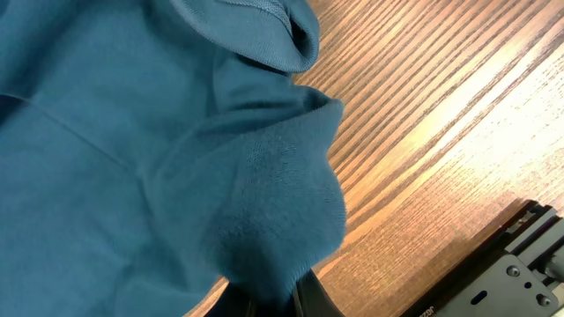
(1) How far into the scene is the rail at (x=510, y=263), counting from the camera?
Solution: 9.1 inches
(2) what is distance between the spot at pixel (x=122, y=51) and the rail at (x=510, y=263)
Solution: 13.8 inches
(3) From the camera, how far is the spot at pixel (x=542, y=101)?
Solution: 9.4 inches
